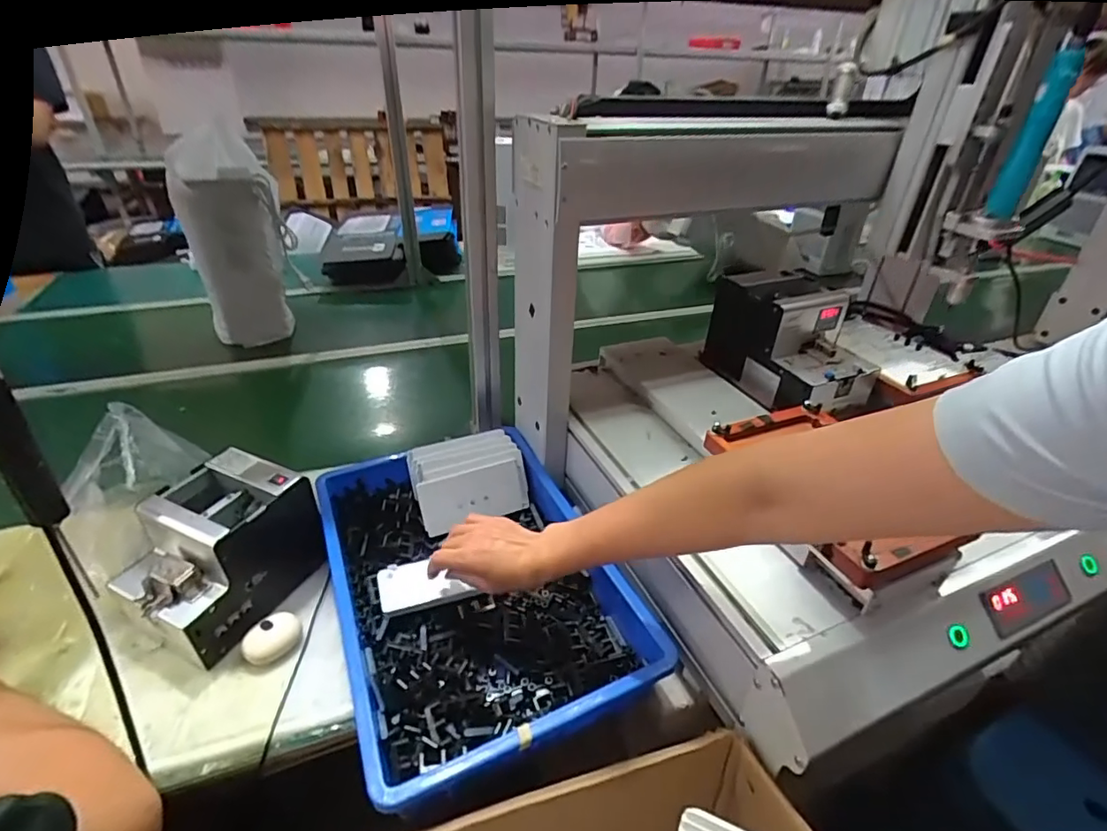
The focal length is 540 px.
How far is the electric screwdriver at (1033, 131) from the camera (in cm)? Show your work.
Opposite edges: (1077, 43), (994, 221)
Physical span parallel to the image plane ~ 22.1 cm
Span in pixels = sqrt((1077 - 994)**2 + (221 - 43)**2) = 196 px
Distance from the camera = focal length * physical span / span in pixels = 540 * 22.1 / 196 = 60.9 cm
